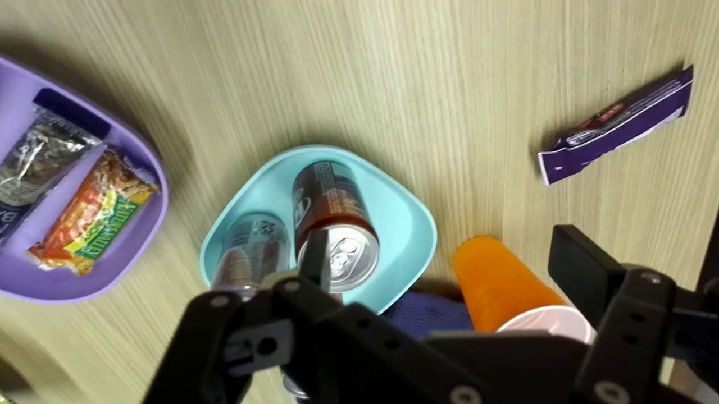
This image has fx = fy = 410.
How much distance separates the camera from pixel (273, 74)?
Depth: 30.7 cm.

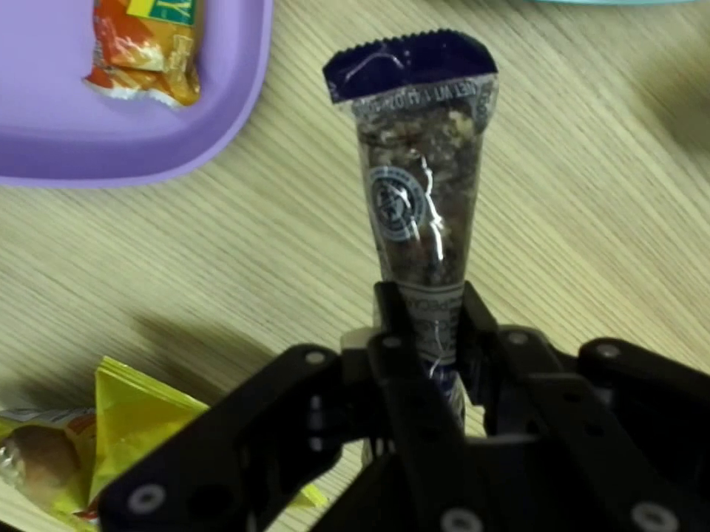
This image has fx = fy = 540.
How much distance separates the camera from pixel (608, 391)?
Depth: 12.2 cm.

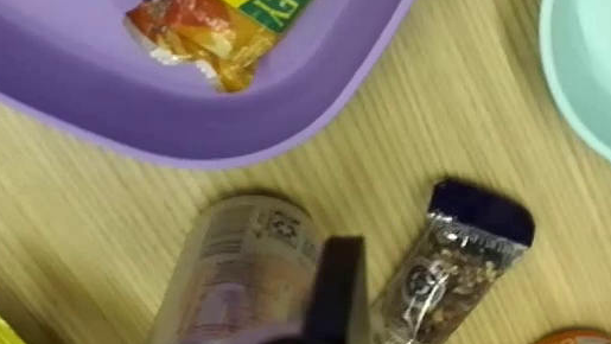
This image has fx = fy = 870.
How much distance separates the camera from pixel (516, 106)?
Depth: 32.3 cm.

